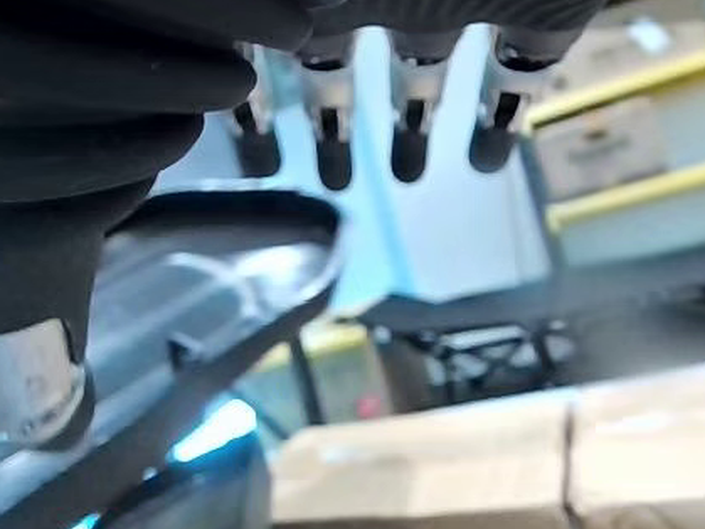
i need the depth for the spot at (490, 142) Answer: 176 millimeters
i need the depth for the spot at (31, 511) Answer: 180 millimeters
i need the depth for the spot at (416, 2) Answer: 89 millimeters
